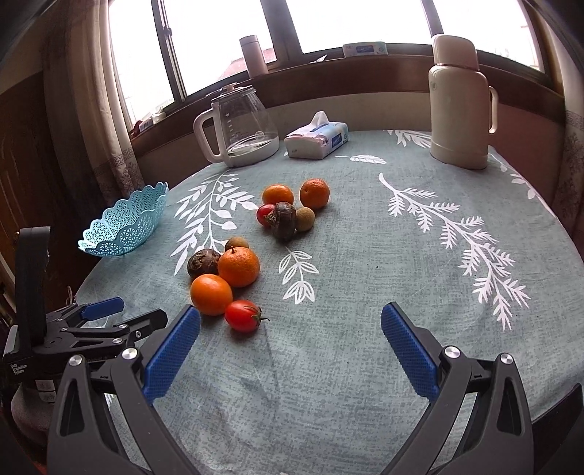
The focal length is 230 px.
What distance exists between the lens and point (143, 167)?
0.94m

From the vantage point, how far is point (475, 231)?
18.1cm

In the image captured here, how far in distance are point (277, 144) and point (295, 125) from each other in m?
0.16

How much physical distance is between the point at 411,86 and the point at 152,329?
732 mm

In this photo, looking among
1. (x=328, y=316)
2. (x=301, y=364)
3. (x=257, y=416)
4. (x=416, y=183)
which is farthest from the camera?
(x=416, y=183)

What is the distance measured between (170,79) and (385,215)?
1.07 m

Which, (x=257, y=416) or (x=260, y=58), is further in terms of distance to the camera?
(x=260, y=58)

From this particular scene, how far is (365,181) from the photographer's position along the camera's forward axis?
1.006 ft

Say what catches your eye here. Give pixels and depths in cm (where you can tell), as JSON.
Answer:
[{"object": "tomato", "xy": [242, 316], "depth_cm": 15.9}, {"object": "fruits", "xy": [240, 255], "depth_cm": 20.0}, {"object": "basket", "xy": [126, 223]}]

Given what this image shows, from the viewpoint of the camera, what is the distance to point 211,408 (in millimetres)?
116

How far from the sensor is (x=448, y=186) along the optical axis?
9.97 inches

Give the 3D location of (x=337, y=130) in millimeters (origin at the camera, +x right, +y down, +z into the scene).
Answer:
(102, -238, 436)

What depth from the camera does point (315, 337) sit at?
0.15 m

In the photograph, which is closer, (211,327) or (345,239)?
(211,327)

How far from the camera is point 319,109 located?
0.58 meters

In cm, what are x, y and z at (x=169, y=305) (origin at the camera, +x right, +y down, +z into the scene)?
(-12.7, 6.7, 20.4)

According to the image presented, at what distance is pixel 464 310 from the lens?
0.425ft

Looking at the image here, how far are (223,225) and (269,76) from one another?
1.794 ft
